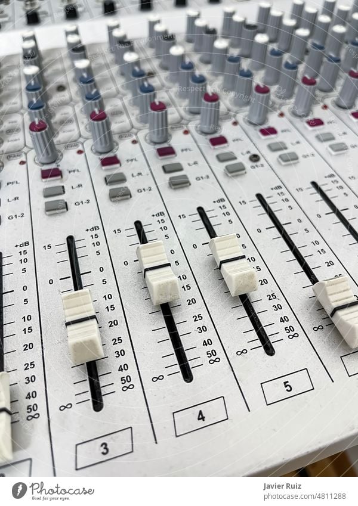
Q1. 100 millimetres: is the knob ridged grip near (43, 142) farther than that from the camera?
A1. Yes

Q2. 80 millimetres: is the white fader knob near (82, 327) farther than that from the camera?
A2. Yes

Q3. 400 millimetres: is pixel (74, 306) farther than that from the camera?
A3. No

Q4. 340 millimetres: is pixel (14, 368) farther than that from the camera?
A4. No

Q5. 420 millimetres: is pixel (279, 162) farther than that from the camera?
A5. No

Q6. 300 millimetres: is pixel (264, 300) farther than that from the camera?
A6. No

